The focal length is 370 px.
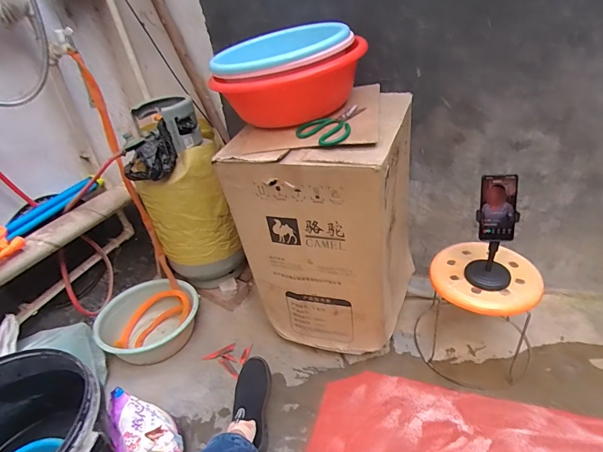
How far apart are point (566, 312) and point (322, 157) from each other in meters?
1.050

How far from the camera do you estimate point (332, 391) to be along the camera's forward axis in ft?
3.596

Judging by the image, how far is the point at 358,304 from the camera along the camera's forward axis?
1.026 metres

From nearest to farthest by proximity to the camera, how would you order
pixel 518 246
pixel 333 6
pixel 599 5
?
pixel 599 5 < pixel 333 6 < pixel 518 246

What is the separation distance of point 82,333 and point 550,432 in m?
1.301

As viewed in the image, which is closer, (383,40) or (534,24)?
(534,24)

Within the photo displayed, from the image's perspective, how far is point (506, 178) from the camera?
0.880 meters

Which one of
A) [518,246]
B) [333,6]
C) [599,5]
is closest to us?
[599,5]

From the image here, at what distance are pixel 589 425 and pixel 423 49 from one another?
1070 millimetres

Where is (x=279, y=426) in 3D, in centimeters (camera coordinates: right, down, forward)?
(-6.0, 54.5, 101.7)

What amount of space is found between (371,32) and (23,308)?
1268mm

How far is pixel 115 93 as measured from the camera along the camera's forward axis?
4.691ft

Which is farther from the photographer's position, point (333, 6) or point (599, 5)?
point (333, 6)

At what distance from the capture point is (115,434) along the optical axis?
2.642 ft

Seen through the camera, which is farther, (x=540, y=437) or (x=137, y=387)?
(x=137, y=387)

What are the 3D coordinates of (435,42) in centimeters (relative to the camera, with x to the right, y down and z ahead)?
(37.0, -50.8, 103.3)

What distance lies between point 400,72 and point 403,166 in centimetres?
28.3

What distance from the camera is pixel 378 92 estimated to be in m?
1.032

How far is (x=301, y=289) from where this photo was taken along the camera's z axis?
1.056 metres

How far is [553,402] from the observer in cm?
100.4

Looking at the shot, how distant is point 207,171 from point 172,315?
0.562 meters

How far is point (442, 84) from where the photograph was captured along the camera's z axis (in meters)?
1.070

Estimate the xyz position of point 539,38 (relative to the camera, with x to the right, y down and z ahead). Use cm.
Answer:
(60.3, -47.5, 94.8)
